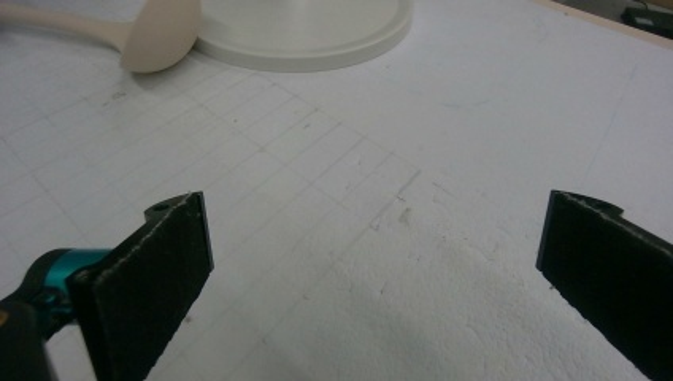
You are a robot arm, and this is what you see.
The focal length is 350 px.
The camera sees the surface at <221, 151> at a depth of 19.6 cm.
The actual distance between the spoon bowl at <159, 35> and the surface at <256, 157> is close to 10.4 cm.
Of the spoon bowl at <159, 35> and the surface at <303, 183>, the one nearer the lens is the surface at <303, 183>.
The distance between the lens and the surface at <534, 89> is 24.4 cm.
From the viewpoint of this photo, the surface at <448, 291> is 14.9 cm away.
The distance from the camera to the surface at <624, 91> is 24.8 cm.
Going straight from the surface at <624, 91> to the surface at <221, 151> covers 28.4 cm.
